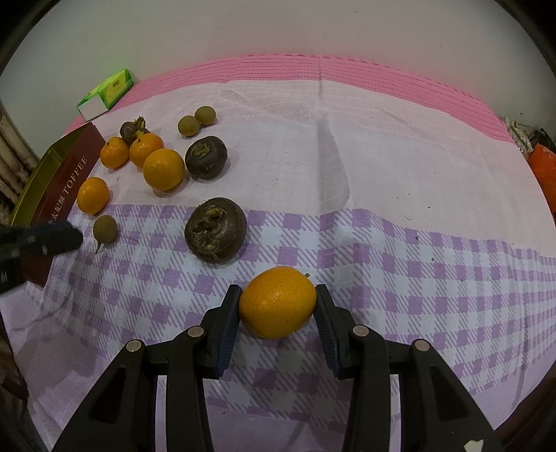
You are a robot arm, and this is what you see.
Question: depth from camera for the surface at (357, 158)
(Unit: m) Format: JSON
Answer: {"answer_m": 0.172}

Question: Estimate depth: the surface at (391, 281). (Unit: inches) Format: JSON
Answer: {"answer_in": 4.8}

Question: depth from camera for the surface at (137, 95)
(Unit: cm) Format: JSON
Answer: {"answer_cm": 30.4}

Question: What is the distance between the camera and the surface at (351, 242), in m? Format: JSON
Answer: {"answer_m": 0.126}

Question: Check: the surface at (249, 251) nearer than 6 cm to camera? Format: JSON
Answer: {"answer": false}

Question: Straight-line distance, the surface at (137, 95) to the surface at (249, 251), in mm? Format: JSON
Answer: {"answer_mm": 450}

